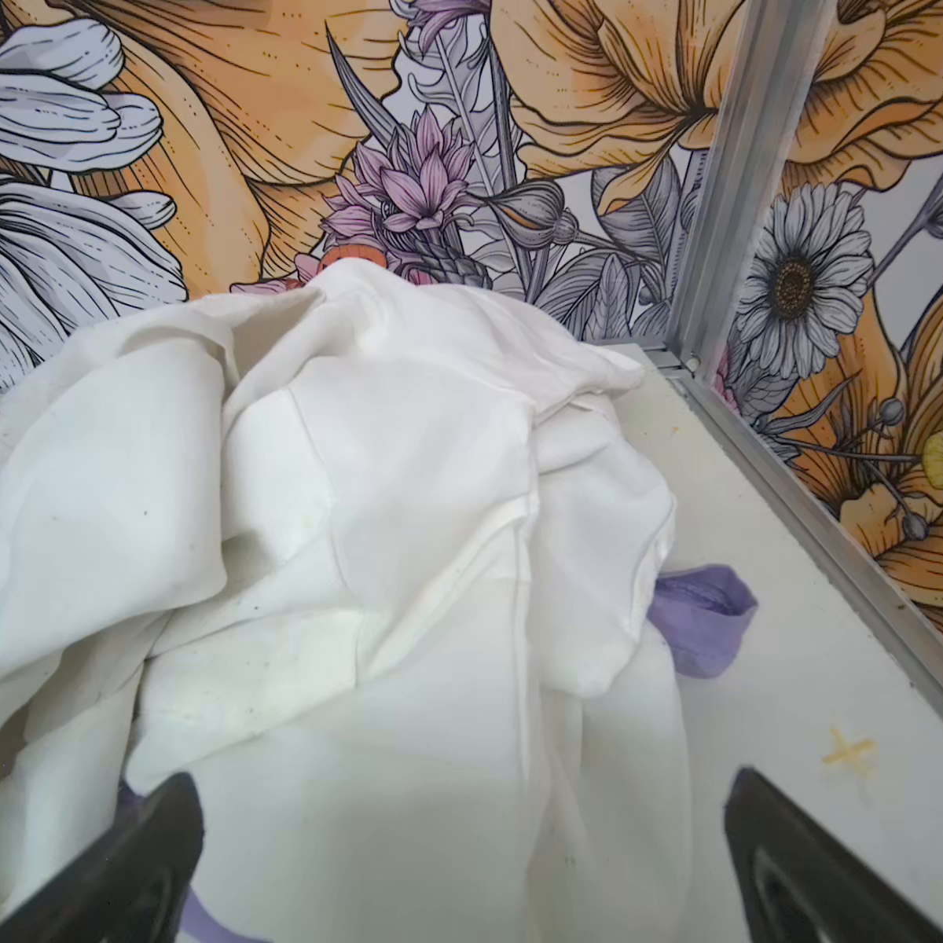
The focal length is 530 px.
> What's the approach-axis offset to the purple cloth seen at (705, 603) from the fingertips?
The purple cloth seen at (705, 603) lies ahead of the gripper tips, along the gripper axis, by 3.5 inches.
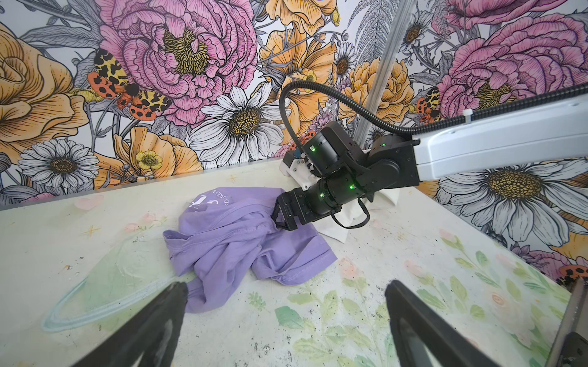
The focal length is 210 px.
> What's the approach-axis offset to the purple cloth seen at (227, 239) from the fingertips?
The purple cloth seen at (227, 239) lies ahead of the gripper tips, along the gripper axis, by 9.7 inches.
